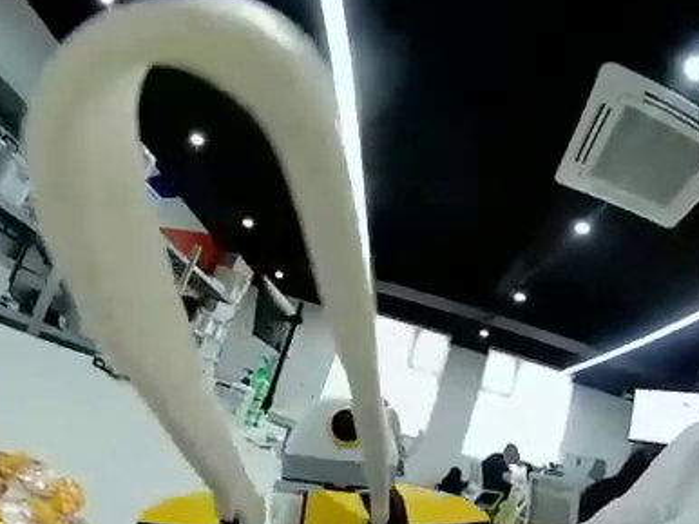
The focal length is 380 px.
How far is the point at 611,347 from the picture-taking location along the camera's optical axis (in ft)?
13.911

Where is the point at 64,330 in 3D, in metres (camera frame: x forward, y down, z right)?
(2.138, 0.416, -2.019)

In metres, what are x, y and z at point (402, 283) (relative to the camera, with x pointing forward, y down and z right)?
(4.800, 0.264, 0.674)

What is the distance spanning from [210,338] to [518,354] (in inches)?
169.96

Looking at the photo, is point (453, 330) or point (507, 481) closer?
point (507, 481)

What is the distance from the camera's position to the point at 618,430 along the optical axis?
4.732 meters

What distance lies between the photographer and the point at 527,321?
454.8 cm

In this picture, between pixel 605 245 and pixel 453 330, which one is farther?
pixel 453 330

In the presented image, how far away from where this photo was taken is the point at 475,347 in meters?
5.370

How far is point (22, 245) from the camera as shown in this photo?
201.3 cm

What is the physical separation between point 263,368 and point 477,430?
4485 millimetres

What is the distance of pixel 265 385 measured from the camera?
1362 millimetres

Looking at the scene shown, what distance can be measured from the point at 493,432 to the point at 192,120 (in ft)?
17.477

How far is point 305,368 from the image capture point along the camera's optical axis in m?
4.986

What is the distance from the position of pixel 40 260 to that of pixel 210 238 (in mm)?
2549

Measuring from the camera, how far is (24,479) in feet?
0.542

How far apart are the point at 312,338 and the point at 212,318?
1.523m

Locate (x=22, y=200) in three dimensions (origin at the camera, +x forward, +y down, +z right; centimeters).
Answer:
(158.6, -45.0, -183.8)

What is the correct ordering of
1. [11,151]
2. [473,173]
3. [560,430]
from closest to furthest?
[11,151], [473,173], [560,430]

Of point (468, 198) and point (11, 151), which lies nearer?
point (11, 151)

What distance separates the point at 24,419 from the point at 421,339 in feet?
17.874

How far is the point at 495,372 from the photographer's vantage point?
5.218m

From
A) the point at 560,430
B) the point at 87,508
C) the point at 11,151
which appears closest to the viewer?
the point at 87,508
